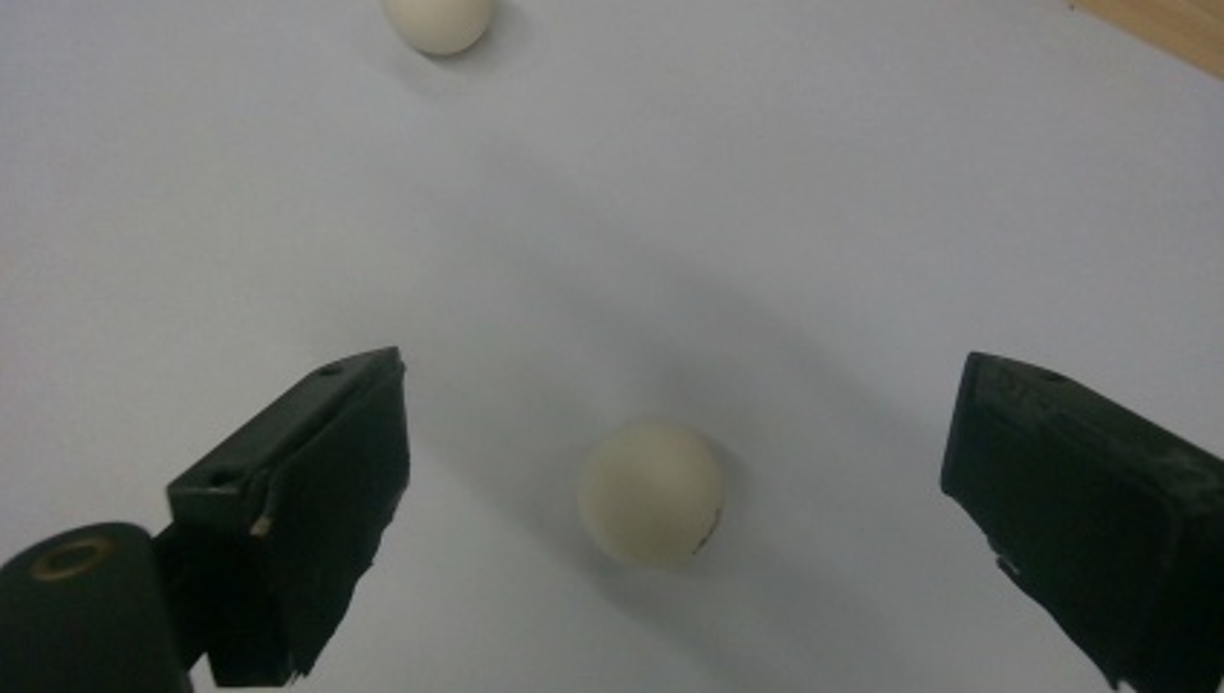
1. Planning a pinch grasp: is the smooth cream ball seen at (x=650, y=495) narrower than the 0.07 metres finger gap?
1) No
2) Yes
2) Yes
